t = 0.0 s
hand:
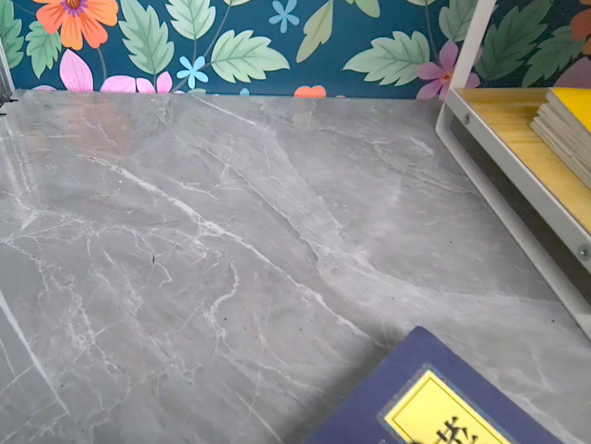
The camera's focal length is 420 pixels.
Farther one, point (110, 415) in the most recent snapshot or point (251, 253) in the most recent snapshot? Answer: Point (251, 253) in the most recent snapshot lies farther out.
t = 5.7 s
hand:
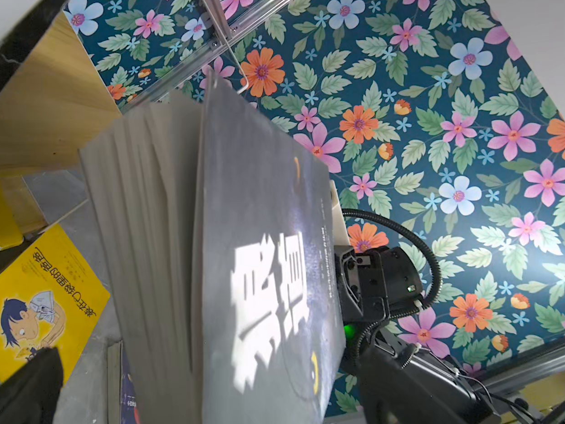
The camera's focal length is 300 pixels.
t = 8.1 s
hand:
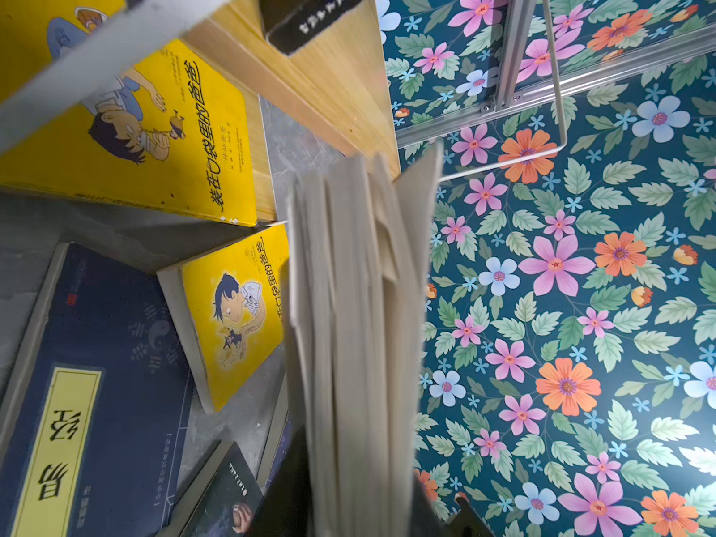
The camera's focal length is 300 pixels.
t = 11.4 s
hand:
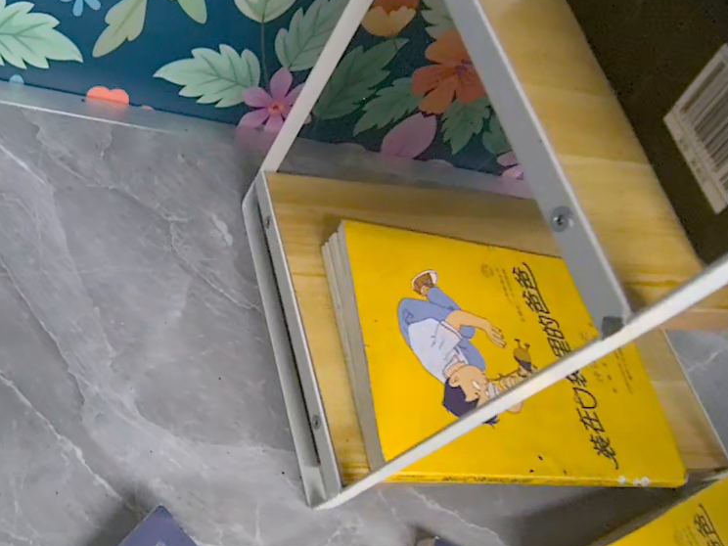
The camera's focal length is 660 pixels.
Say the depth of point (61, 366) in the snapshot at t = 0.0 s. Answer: 18.3 cm.
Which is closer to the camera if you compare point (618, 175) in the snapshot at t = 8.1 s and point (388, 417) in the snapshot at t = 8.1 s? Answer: It's point (388, 417) in the snapshot at t = 8.1 s.
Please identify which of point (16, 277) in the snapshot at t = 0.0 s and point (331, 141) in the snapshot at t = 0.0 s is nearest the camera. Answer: I'd say point (16, 277) in the snapshot at t = 0.0 s.
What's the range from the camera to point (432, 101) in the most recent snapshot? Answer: I'd estimate 58.3 cm.
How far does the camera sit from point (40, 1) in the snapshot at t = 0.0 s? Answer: 37.1 cm from the camera.
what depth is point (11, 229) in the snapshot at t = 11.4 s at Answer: It's about 35.9 cm away.
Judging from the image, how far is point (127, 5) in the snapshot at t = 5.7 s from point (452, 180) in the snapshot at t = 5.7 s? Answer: Looks like 80.7 cm.
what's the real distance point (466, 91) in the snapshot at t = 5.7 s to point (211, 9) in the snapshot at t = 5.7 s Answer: Straight line: 62.0 cm.
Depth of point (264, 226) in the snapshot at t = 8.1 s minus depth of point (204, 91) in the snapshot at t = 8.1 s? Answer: That's about 12.9 cm.
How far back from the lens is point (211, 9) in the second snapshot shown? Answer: Point (211, 9) in the second snapshot shown sits about 60.1 cm away.
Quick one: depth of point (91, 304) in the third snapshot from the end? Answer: Approximately 41.0 cm.
